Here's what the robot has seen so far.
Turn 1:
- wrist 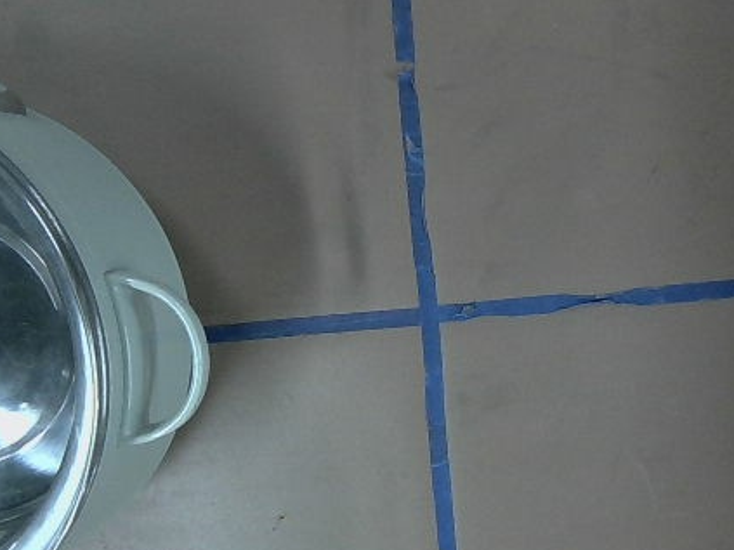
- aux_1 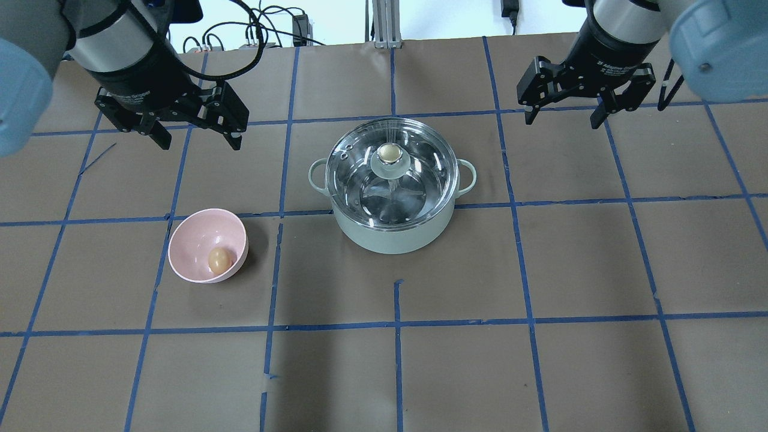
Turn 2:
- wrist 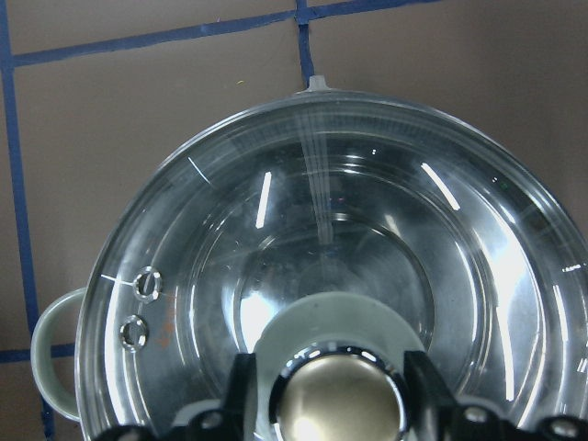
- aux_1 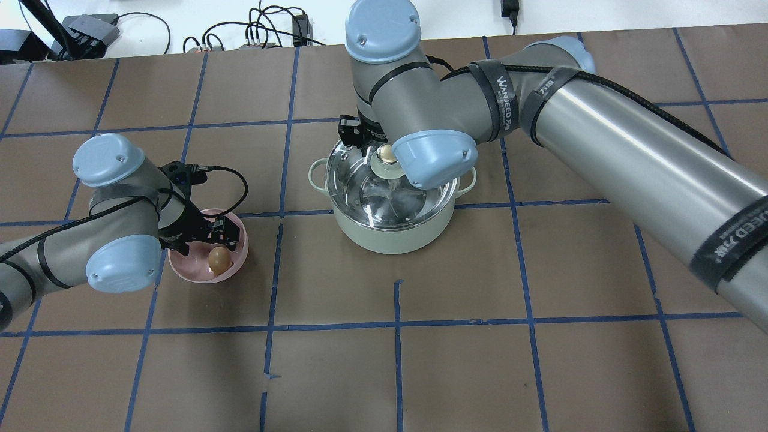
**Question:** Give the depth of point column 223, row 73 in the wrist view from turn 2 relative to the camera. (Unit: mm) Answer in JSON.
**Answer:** {"answer_mm": 336}

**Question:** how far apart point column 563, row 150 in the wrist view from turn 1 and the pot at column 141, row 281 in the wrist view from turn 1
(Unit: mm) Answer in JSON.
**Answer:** {"answer_mm": 227}

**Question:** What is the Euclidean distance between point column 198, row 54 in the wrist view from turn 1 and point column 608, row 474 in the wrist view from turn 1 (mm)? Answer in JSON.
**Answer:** {"answer_mm": 317}

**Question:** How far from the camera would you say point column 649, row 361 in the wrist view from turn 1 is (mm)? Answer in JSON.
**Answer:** {"answer_mm": 428}

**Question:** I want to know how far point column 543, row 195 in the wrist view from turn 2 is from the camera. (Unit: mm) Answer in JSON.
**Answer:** {"answer_mm": 190}

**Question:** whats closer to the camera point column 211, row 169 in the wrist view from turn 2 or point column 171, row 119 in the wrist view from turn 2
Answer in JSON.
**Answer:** {"answer": "point column 211, row 169 in the wrist view from turn 2"}

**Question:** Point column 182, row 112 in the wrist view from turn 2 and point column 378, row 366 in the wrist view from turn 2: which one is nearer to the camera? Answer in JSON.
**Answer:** {"answer": "point column 378, row 366 in the wrist view from turn 2"}

